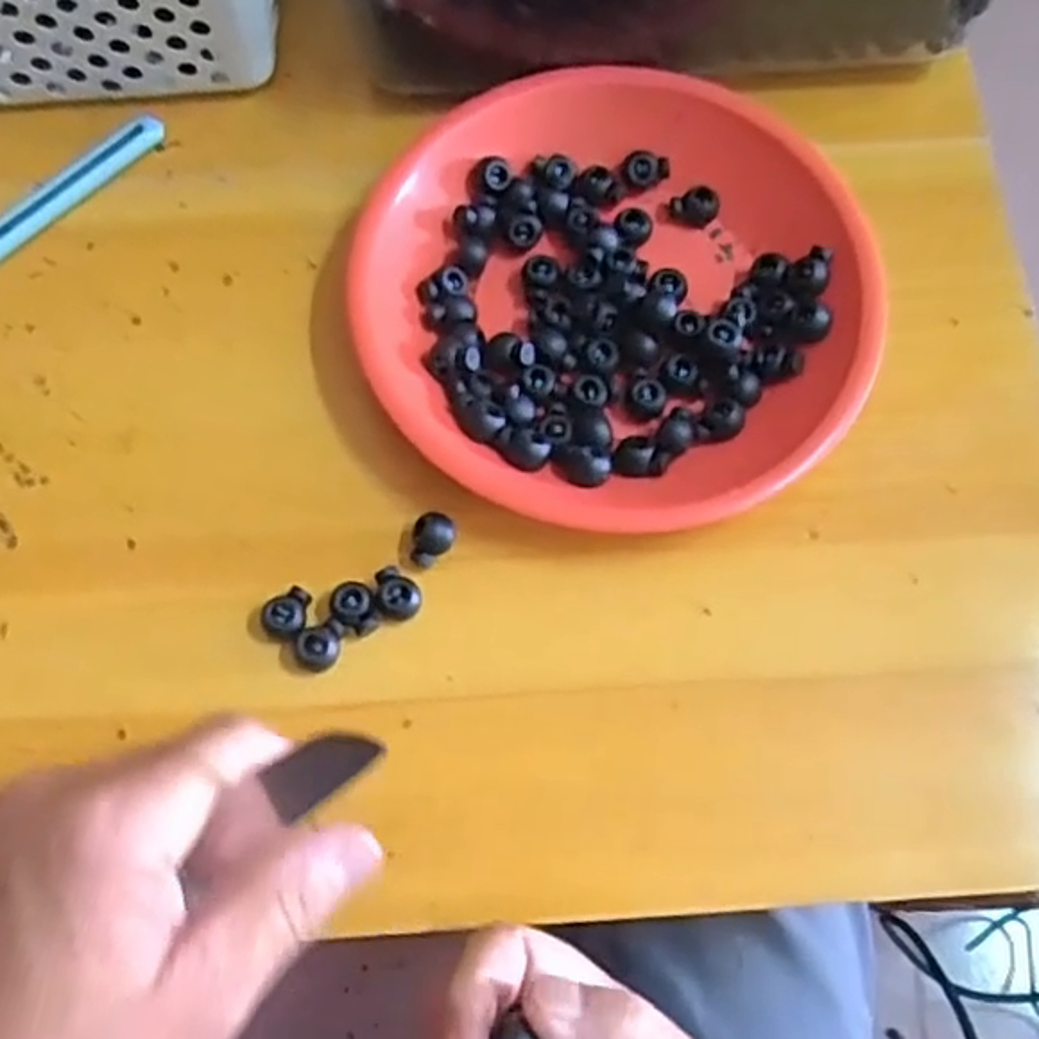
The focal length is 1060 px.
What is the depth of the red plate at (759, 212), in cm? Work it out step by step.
Edge pixels: (346, 299), (889, 299)
Real span ≈ 21.0 cm
Apparent span = 889 - 346 = 543 px
Distance from the camera = focal length * real span / apparent span = 1060 * 21.0 / 543 = 41.0 cm
